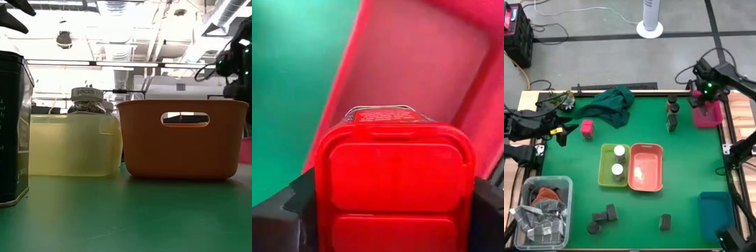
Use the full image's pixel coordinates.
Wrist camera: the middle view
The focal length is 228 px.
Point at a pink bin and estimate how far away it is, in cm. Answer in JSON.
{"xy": [428, 63], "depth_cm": 21.0}
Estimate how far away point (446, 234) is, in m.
0.07
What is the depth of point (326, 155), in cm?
6.9
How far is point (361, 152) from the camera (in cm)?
6.7
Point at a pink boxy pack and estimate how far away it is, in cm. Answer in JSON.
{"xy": [394, 175], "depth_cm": 6.7}
